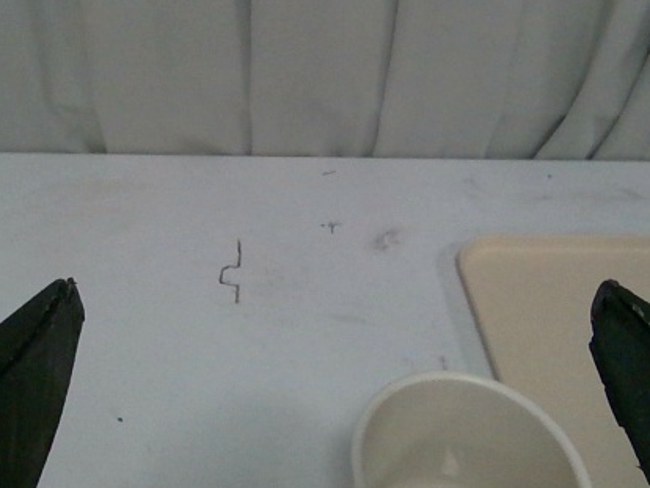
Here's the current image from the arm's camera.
Relative to the gripper, how far over to the left or right is the mug in cm? No need to be exact. Answer in a sentence. The left-right offset of the mug with respect to the end effector is 10 cm right.
How much more must the gripper move forward for its fingers to be level with the mug in cm? No need to be exact. Answer in a sentence. Along the tool axis, the mug sits beyond the tool tip by 12 cm.
Report the mug's offset above or below the gripper's aim line in the gripper frame. (in cm) No need to be exact. Answer in a sentence. On the wrist cam picture, the mug is away from where the fingers aim, vertically, by 23 cm down.
